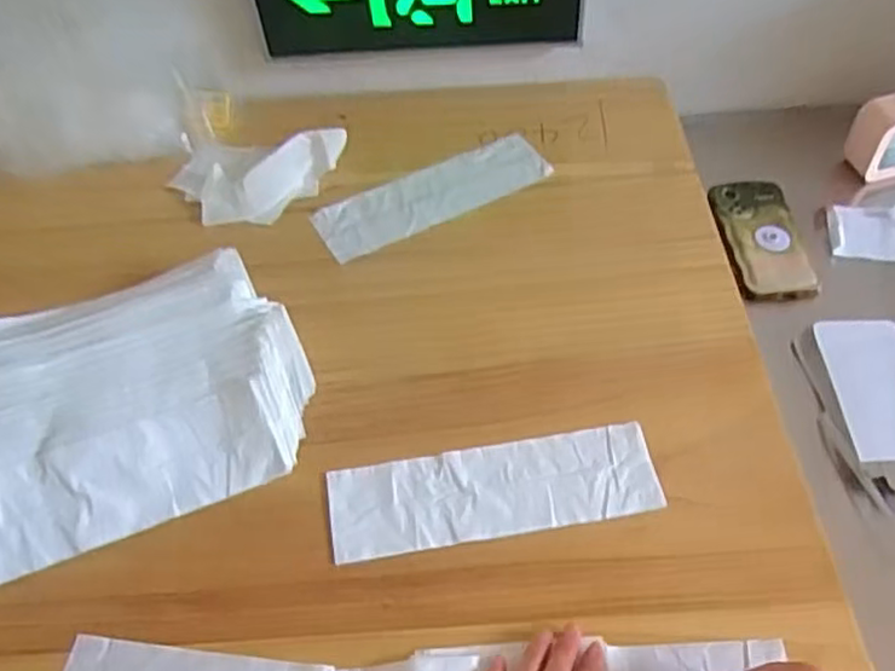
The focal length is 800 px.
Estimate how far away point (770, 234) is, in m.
0.817
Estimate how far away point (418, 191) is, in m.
0.798
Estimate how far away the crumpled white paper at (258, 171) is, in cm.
78.7
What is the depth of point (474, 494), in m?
0.614
